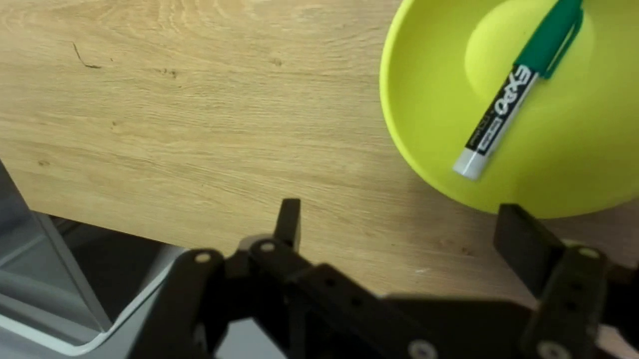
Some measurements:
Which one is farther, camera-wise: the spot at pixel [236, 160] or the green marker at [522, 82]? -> That would be the spot at pixel [236, 160].
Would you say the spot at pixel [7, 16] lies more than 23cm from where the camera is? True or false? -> true
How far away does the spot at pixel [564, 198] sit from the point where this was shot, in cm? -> Looks like 23.0cm.
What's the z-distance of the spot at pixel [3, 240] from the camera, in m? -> It's about 1.236m away.
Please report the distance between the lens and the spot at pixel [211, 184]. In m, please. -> The spot at pixel [211, 184] sits about 0.443m away.
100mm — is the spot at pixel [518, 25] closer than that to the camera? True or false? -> false
